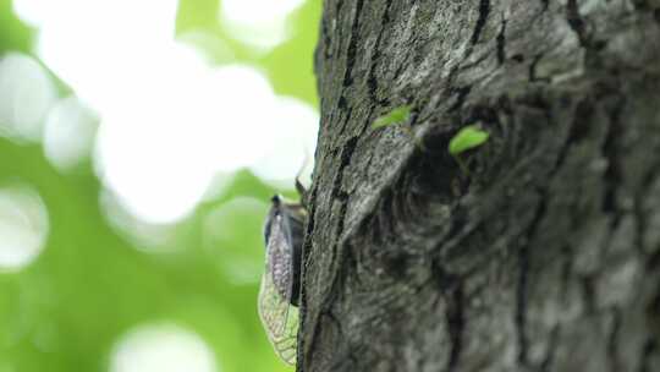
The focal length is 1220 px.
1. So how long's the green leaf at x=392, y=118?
1.4 cm
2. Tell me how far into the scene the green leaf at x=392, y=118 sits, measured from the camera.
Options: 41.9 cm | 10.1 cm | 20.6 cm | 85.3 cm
41.9 cm
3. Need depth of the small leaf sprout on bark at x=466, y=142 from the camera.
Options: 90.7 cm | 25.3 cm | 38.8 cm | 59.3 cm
38.8 cm
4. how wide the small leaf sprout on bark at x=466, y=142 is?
0.7 cm
